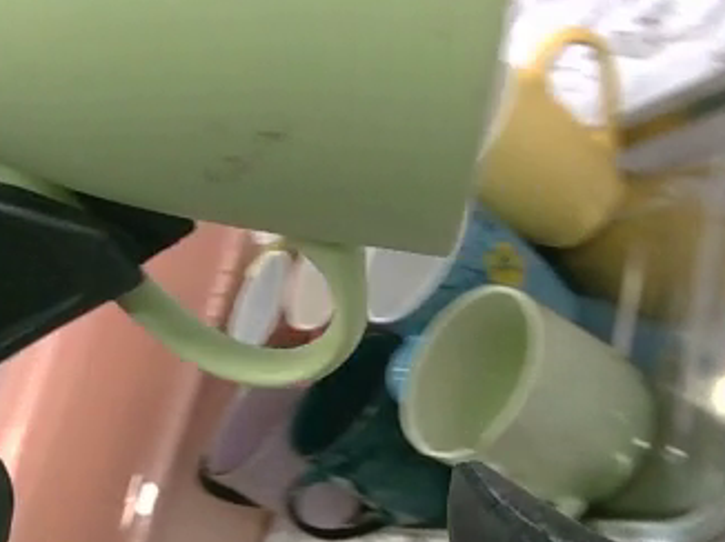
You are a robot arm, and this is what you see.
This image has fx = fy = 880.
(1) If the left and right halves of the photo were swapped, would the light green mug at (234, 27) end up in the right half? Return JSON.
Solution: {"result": "yes"}
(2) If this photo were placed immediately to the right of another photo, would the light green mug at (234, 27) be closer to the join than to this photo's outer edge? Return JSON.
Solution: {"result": "yes"}
